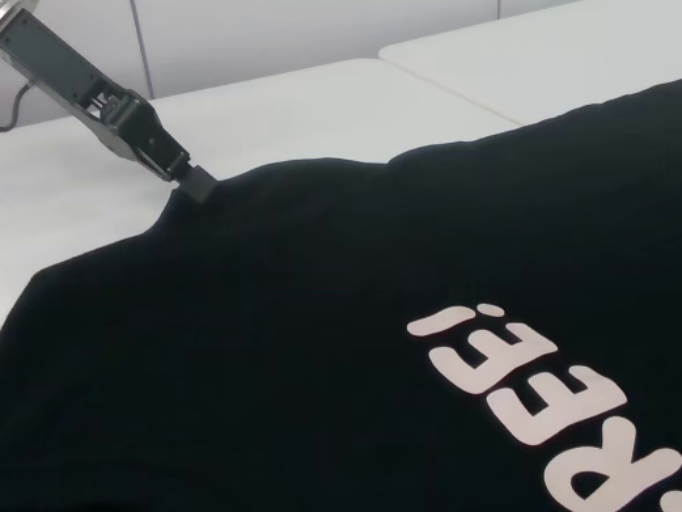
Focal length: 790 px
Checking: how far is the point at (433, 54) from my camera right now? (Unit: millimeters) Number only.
766

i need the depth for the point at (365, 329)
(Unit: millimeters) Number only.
384

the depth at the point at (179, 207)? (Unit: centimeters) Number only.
49.8

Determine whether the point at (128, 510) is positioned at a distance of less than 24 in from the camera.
yes

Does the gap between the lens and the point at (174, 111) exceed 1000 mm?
no

